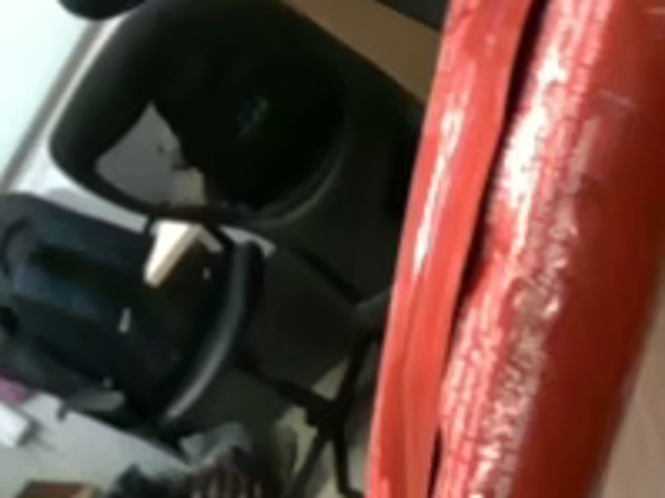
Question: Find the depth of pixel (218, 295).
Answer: 257.7 centimeters

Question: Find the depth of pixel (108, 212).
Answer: 265.7 centimeters

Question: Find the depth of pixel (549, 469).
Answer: 7.1 centimeters

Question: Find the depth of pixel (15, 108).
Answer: 283.8 centimeters

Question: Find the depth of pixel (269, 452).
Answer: 307.1 centimeters

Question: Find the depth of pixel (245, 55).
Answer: 147.9 centimeters

